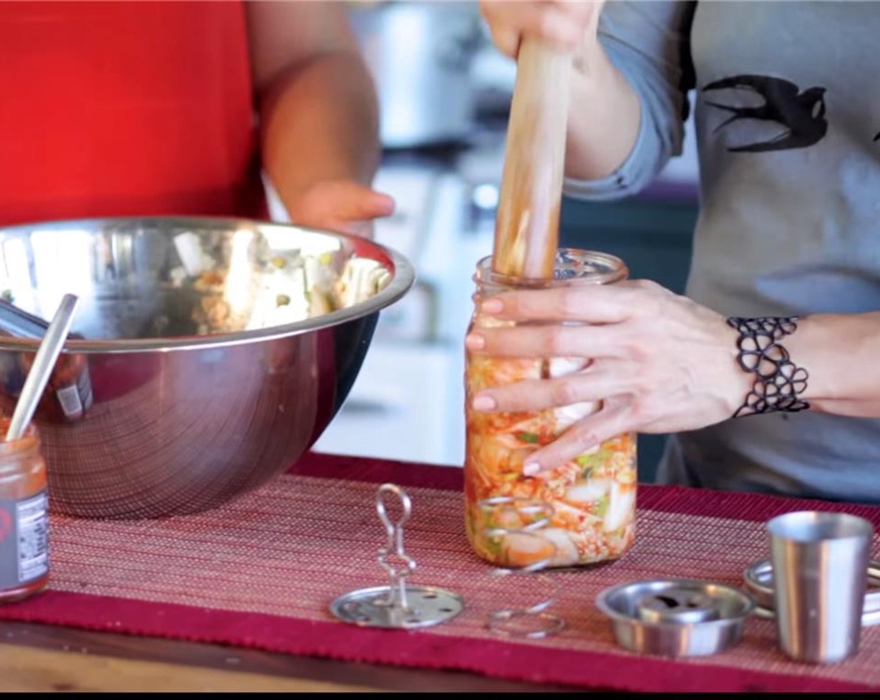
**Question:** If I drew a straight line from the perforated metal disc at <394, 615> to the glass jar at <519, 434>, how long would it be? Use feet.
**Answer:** It's about 0.4 ft.

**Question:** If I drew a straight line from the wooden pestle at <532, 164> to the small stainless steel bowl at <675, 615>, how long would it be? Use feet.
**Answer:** It's about 0.9 ft.

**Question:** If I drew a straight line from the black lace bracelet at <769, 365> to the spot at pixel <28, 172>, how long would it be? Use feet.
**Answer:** It's about 2.0 ft.

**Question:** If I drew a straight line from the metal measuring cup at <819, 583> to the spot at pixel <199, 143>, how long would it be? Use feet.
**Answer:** It's about 2.4 ft.

